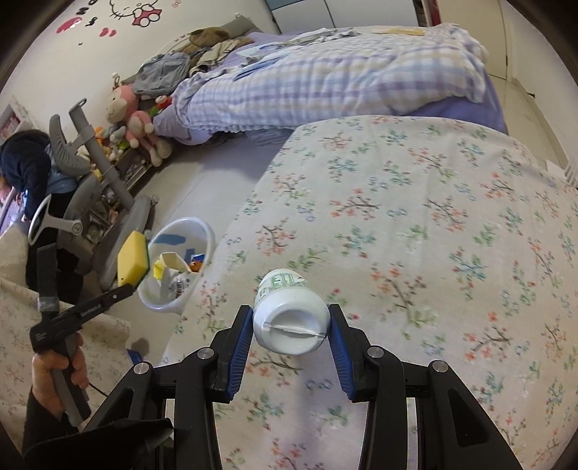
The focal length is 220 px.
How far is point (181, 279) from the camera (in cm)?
36.7
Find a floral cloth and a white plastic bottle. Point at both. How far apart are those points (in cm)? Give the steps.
Floral cloth: at (430, 226), depth ~ 21.1 cm
White plastic bottle: at (289, 315), depth ~ 10.5 cm
Difference in the image plane ~ 16.6 cm
Depth difference = 21.1 - 10.5 = 10.6 cm
Straight-line distance = sqrt(difference in the image plane**2 + depth difference**2) = sqrt(16.6**2 + 10.6**2) = 19.7 cm
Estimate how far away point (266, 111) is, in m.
0.54
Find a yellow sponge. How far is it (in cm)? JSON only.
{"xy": [131, 261], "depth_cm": 25.9}
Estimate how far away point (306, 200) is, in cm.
28.7
